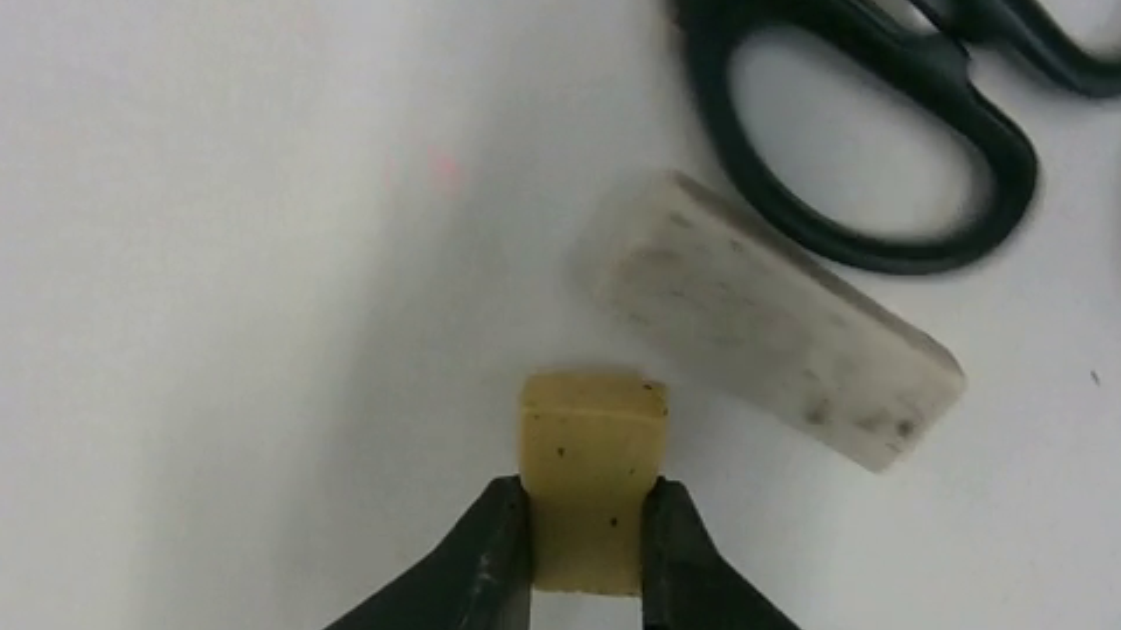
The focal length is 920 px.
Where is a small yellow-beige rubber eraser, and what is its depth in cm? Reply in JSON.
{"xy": [594, 446], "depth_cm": 13.4}
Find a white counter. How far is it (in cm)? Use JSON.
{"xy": [148, 178], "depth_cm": 13.3}
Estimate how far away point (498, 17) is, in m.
0.12
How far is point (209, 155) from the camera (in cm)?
13.1
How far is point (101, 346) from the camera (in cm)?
14.9
